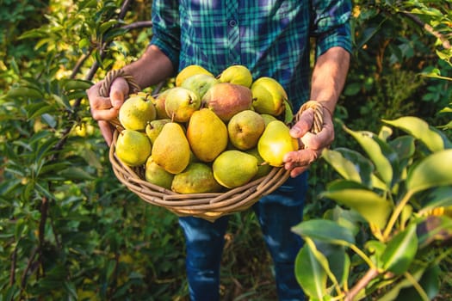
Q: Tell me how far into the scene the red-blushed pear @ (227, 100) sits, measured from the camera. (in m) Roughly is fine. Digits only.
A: 1.24
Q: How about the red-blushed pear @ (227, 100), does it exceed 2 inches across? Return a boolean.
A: True
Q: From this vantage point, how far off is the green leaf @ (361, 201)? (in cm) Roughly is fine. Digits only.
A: 76
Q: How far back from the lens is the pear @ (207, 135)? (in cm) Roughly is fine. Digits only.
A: 120
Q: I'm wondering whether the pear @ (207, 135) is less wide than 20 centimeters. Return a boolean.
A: True
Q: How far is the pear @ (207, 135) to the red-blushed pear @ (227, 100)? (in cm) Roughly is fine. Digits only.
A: 9
